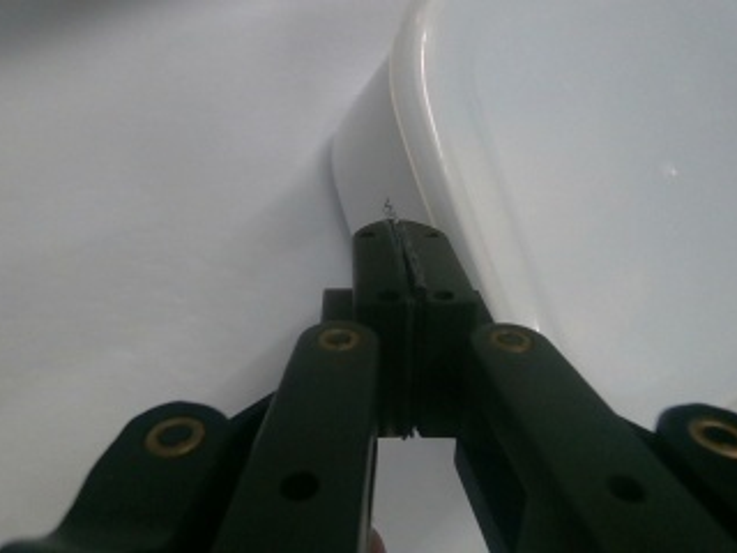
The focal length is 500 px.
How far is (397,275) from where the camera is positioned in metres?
0.094

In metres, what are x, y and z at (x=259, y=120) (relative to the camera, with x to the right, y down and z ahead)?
(-0.032, -0.046, 0.148)

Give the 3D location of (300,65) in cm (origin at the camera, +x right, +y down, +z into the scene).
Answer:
(-2.1, -6.6, 15.5)

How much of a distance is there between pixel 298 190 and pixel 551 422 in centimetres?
10.8

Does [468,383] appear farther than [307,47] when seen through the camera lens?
No

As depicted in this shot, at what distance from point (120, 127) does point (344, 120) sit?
0.064m

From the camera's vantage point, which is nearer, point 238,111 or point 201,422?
point 201,422

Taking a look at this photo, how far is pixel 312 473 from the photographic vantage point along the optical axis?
54mm

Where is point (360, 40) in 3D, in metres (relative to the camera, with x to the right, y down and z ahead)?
(-0.003, -0.078, 0.164)

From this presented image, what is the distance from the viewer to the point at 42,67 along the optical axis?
12.7 centimetres

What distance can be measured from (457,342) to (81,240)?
0.324ft

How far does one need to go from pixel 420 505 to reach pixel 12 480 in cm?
10.7

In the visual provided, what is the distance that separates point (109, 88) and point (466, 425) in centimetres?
12.4

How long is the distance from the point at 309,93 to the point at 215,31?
0.032m

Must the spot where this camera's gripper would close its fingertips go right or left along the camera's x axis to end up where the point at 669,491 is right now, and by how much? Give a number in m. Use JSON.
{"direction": "right", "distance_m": 0.028}

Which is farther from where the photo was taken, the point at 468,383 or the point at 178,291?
the point at 178,291

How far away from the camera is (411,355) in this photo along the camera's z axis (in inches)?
3.41

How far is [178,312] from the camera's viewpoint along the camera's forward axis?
13.2 cm

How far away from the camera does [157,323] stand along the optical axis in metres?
0.130

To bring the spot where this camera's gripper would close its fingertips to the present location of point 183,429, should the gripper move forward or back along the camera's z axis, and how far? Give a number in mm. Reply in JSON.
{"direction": "back", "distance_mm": 46}

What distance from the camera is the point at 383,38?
168 millimetres

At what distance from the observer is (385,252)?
0.340ft

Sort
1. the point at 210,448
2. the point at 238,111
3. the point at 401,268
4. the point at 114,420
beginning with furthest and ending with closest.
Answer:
1. the point at 238,111
2. the point at 114,420
3. the point at 401,268
4. the point at 210,448

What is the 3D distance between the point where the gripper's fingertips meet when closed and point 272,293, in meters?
0.047

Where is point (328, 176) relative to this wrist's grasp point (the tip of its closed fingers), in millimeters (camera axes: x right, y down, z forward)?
(-16, -26, 47)

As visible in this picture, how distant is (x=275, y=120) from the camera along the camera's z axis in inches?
5.89

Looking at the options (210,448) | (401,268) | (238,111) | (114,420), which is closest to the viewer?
(210,448)
